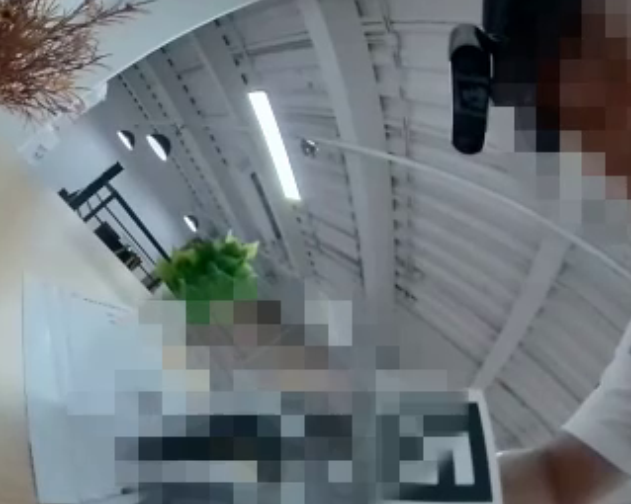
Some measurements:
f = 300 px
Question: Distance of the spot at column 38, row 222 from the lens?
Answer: 38.3 centimeters.

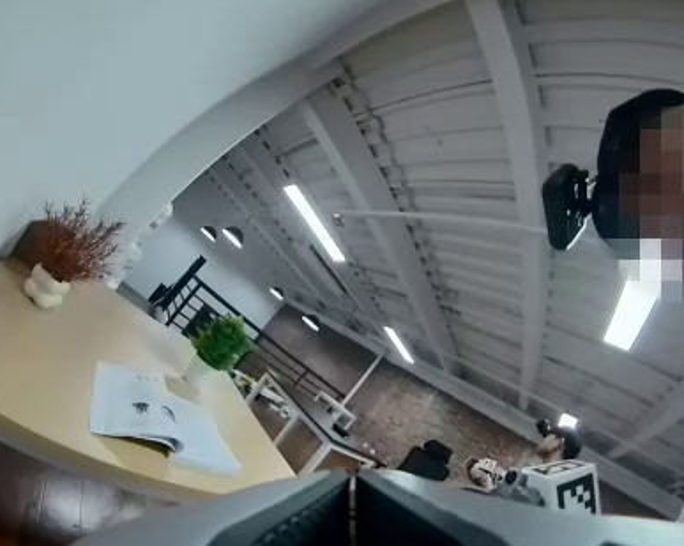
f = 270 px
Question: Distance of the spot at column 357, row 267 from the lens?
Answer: 449.4 centimeters.

